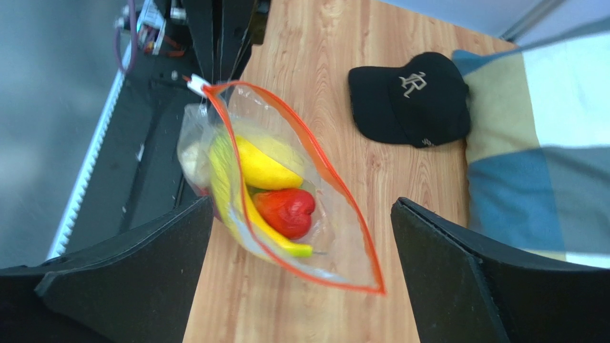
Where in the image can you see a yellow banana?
(251, 207)

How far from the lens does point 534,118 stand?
0.48 meters

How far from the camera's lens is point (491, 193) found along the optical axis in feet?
1.62

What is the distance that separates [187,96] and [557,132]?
1.894 feet

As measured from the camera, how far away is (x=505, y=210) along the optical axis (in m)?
0.47

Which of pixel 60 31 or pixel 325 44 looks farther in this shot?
pixel 325 44

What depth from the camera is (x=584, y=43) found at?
0.48 metres

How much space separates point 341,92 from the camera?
581mm

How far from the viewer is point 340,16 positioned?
2.129 ft

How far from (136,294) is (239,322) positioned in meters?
0.37

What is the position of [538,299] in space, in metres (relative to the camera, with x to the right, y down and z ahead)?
(0.044, 0.024, 0.056)

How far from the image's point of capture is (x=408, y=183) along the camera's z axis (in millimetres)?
552

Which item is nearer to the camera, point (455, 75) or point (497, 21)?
point (455, 75)

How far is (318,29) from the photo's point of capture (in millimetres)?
621

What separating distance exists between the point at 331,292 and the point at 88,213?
0.35 m

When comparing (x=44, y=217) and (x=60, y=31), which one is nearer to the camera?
(x=44, y=217)

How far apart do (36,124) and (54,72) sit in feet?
0.28

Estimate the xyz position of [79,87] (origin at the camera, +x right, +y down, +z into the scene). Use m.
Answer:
(-0.330, -0.123, 0.453)
